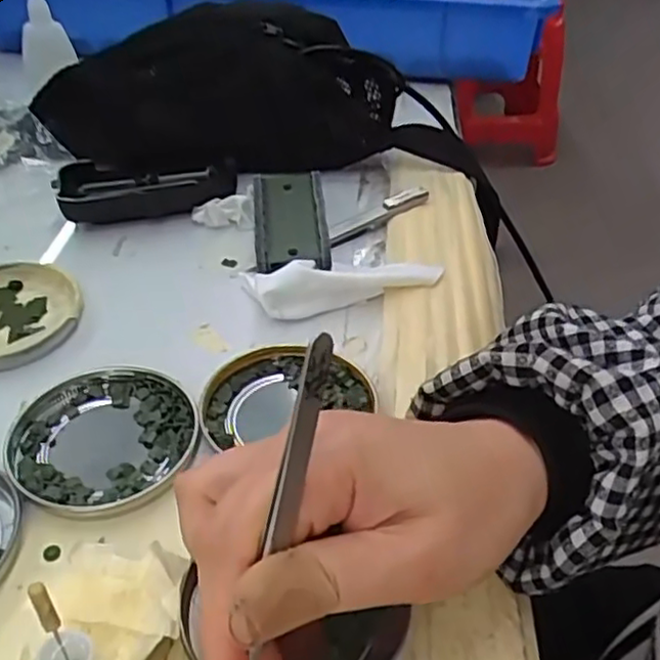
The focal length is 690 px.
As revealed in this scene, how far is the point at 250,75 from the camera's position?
1.548ft

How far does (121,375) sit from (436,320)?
6.40 inches

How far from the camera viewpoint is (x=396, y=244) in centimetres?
41.9

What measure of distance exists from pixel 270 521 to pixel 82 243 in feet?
0.93

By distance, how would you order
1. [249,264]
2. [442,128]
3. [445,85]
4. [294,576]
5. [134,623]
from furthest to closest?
[445,85], [442,128], [249,264], [134,623], [294,576]

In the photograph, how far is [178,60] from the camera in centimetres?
47.5

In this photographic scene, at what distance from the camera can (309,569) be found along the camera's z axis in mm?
190

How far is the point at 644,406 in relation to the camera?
22.6 cm

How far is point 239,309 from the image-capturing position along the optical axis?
381 mm

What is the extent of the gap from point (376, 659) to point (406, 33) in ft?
1.62

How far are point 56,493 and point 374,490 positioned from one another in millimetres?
148

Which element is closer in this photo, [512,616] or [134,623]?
[134,623]

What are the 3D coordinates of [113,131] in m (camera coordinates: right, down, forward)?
(-0.149, -0.137, 0.476)

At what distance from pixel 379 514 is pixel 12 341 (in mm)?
237

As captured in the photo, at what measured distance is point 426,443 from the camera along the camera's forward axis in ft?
0.73

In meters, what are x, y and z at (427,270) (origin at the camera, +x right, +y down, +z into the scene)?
(0.055, -0.034, 0.395)

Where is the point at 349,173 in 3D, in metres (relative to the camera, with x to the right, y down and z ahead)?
(0.014, -0.114, 0.503)

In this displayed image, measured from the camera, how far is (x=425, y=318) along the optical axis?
0.37 metres

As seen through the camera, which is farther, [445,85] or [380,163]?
[445,85]

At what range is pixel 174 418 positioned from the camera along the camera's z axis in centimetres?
31.1

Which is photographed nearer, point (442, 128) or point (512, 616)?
point (512, 616)

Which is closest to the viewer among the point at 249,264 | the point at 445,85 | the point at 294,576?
the point at 294,576

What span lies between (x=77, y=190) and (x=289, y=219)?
0.15 m
